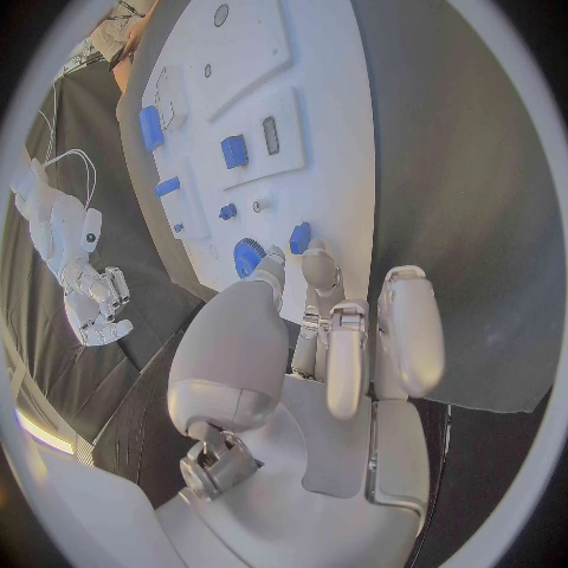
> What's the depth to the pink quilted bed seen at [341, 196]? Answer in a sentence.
This photo doesn't show any pink quilted bed.
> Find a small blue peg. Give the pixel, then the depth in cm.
[299, 237], 13.4 centimetres
